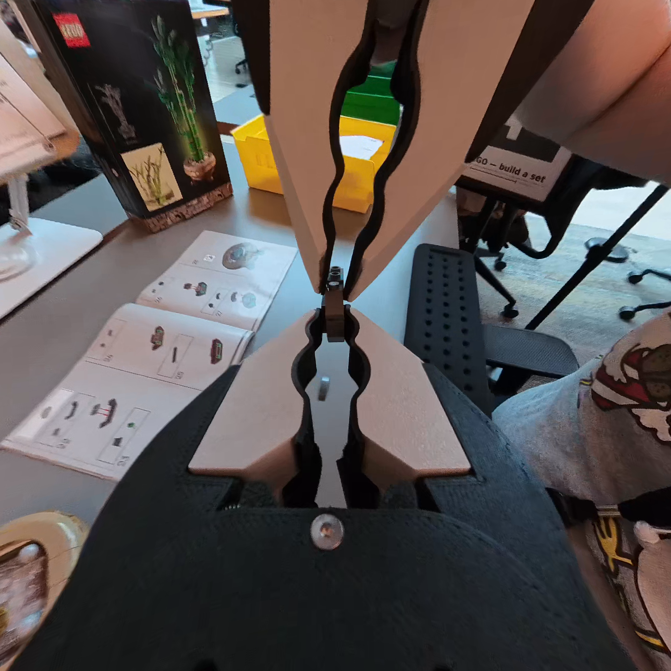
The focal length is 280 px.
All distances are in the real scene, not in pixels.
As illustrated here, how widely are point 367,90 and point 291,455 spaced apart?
1.078 meters

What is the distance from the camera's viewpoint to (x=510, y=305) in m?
1.360

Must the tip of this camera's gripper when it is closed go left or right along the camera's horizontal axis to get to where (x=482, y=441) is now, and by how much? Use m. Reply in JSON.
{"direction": "right", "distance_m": 0.037}

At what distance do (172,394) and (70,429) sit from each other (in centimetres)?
9.5

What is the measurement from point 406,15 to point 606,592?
37.8 centimetres

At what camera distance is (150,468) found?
6.5cm

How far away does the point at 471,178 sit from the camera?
2.047ft

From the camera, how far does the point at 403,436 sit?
7.1cm

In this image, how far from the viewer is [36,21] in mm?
296

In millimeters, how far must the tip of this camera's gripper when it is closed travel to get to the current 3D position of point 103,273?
443

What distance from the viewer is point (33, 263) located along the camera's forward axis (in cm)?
41.6

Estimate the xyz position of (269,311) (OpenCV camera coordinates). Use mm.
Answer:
(-92, -33, 396)

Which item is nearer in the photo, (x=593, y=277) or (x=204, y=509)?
(x=204, y=509)

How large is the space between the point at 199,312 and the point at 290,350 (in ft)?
1.083

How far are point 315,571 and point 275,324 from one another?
0.349m

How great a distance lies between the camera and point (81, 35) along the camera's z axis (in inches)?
12.55

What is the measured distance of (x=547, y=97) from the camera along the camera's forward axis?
242mm

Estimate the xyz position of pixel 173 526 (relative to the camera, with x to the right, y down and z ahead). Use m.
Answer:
(-0.031, 0.037, 0.054)

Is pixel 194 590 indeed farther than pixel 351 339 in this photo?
No

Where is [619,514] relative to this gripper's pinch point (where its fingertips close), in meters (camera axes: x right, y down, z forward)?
(0.220, 0.153, 0.065)

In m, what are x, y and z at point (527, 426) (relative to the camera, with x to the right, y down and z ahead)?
(0.219, 0.104, 0.320)

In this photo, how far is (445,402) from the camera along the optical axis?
8.1cm

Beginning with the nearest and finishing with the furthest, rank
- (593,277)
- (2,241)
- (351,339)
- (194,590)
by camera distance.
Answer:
(194,590) → (351,339) → (2,241) → (593,277)

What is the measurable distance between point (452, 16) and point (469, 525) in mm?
117

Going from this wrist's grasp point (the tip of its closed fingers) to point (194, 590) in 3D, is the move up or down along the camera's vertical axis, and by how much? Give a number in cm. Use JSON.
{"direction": "down", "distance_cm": 5.4}

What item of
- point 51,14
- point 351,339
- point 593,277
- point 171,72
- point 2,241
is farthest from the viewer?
point 593,277

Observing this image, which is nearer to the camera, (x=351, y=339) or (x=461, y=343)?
(x=351, y=339)
